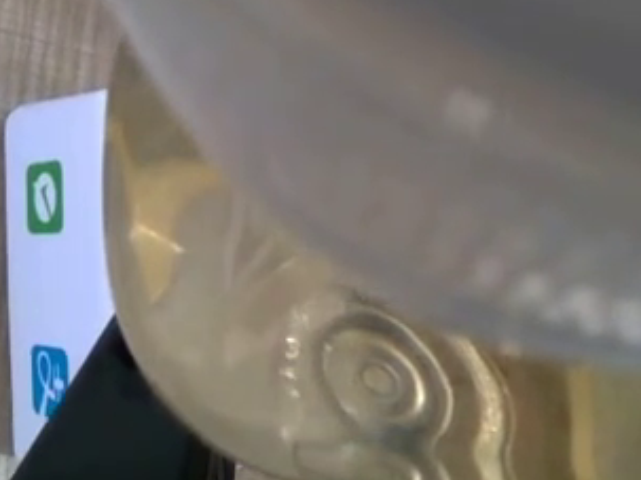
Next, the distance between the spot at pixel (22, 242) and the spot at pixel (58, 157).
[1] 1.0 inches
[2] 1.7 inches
[1]
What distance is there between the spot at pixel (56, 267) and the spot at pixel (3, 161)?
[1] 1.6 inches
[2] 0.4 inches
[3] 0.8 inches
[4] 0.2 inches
[1]
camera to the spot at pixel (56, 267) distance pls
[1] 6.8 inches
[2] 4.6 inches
[1]
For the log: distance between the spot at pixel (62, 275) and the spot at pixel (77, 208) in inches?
0.7 inches
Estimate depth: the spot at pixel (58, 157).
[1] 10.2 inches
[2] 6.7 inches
[2]
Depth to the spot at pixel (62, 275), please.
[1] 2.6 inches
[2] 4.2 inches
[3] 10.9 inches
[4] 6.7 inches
[4]
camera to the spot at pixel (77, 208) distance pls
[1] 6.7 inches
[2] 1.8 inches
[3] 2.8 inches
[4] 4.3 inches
[1]
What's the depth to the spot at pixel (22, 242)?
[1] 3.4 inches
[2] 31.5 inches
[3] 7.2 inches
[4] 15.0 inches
[3]
